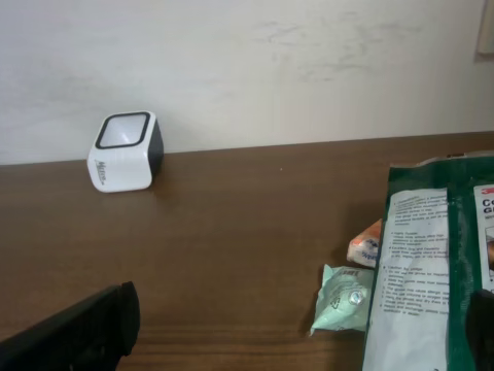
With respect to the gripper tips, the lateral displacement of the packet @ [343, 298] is 4.0 cm to the right.
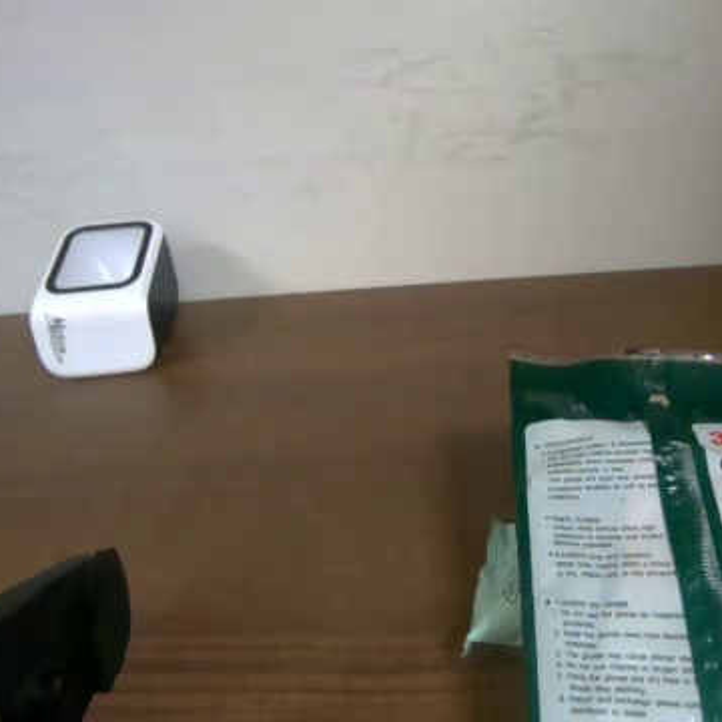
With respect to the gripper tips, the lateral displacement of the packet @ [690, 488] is 10.2 cm to the right.
